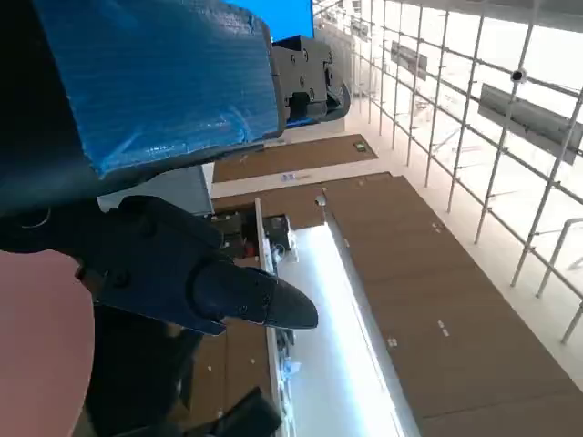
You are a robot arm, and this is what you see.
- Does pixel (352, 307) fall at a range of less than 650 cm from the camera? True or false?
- True
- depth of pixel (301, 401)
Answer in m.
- The depth is 2.115 m.
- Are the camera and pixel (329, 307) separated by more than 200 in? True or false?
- False
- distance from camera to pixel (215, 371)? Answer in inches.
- Pixel (215, 371) sits about 83.5 in away.
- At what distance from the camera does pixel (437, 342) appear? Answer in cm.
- Close to 209.7 cm.
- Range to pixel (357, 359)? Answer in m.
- That's 2.296 m.
